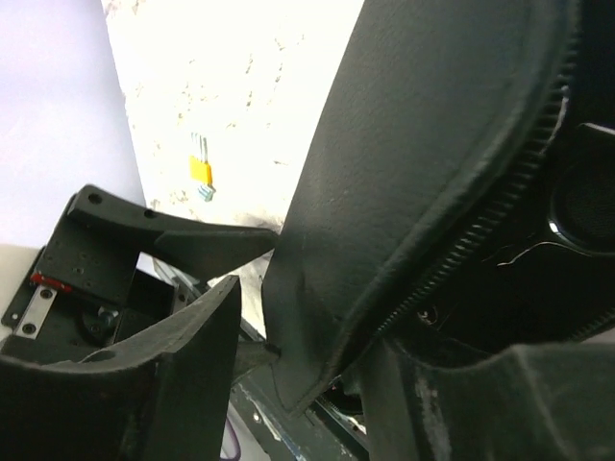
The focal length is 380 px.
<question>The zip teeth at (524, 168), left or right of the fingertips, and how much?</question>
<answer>right: 4.1 cm</answer>
